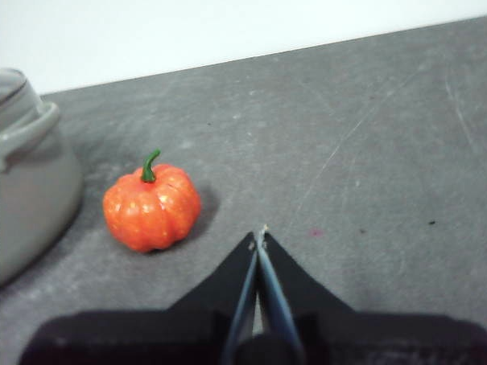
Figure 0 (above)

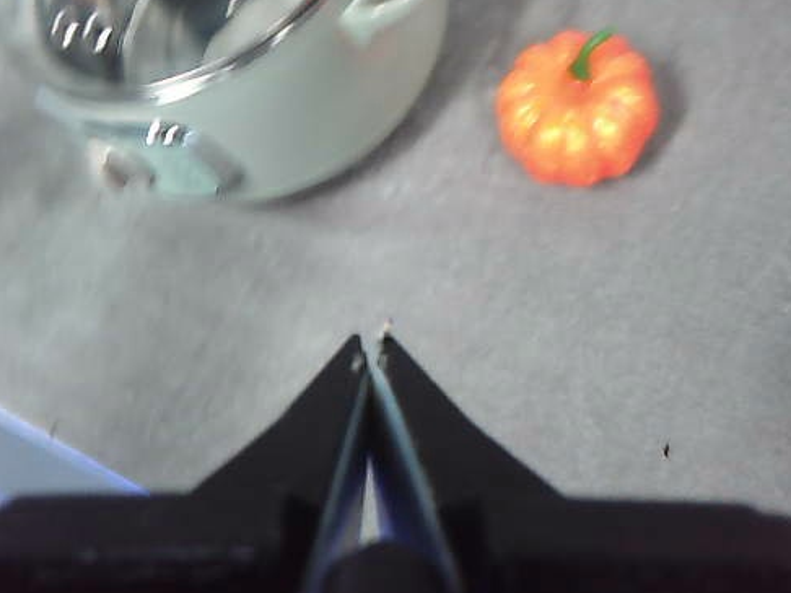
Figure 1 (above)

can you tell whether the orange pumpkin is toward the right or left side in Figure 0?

left

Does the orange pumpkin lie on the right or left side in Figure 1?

right

